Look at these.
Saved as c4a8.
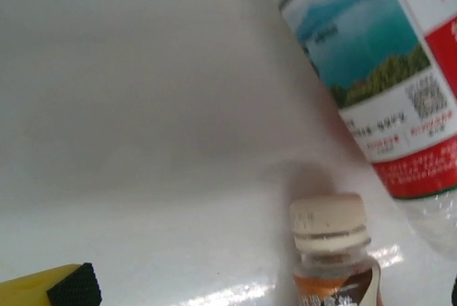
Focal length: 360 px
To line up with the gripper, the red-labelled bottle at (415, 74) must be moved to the left in this image.
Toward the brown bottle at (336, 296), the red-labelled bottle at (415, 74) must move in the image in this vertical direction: down.
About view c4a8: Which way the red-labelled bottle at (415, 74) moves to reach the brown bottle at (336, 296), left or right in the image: left.
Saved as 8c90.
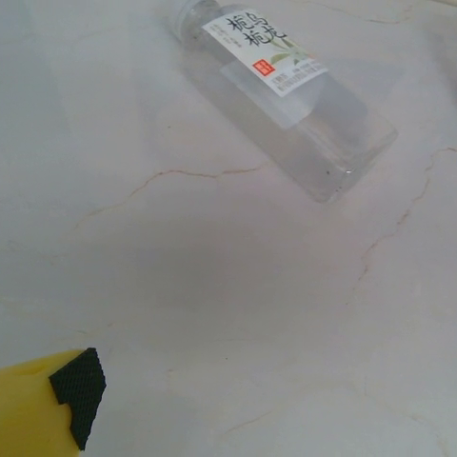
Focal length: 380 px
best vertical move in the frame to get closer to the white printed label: up
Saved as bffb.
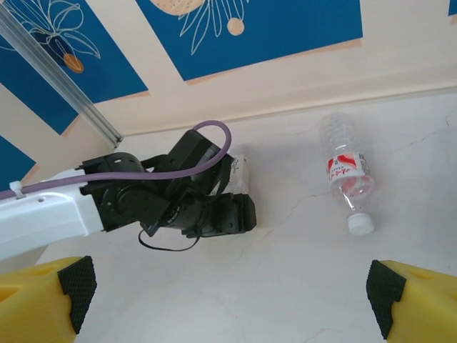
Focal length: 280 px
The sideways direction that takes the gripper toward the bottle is right.
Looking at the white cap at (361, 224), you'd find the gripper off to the left in this shot.
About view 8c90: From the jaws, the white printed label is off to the left as seen in the photo.
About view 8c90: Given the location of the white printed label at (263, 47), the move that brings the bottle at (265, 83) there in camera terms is 0.002 m to the left, 0.030 m up and 0.013 m forward.
